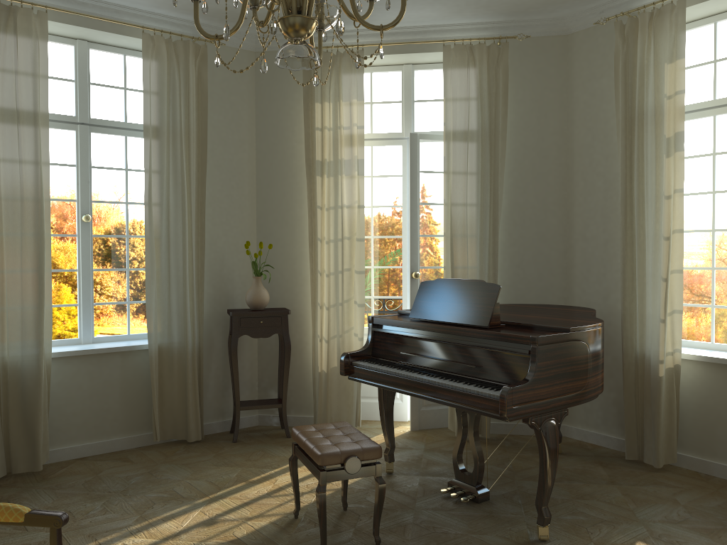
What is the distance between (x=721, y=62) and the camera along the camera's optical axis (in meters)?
4.73

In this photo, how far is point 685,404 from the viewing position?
4.68 meters

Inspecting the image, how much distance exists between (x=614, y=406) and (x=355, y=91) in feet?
11.3

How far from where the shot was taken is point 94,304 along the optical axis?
5.34 m

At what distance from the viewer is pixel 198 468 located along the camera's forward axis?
15.5ft

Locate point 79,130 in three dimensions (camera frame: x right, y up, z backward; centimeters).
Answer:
(-236, 117, -522)

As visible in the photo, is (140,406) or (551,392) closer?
(551,392)

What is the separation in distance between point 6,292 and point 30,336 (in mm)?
369

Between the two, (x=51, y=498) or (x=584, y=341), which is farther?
(x=51, y=498)

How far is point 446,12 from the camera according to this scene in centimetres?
521

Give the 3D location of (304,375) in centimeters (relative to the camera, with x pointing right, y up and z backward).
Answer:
(-54, -96, -586)

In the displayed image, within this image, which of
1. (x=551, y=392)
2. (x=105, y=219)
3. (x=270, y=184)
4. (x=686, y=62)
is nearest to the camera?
(x=551, y=392)

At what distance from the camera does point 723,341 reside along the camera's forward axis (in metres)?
4.76

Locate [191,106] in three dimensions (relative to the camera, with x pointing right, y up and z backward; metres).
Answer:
(-1.45, 1.40, -5.30)

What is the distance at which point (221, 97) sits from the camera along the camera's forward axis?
566 cm

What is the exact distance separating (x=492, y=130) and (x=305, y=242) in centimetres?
193

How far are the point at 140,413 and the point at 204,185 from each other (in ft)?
6.54

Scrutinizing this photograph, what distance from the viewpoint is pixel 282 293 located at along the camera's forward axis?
587 cm

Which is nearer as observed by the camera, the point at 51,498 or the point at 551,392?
the point at 551,392

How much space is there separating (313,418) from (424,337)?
2188 mm

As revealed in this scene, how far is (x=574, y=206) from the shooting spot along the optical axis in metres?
5.41

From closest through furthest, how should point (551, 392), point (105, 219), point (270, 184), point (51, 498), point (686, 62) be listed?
1. point (551, 392)
2. point (51, 498)
3. point (686, 62)
4. point (105, 219)
5. point (270, 184)

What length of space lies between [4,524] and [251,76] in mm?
4529
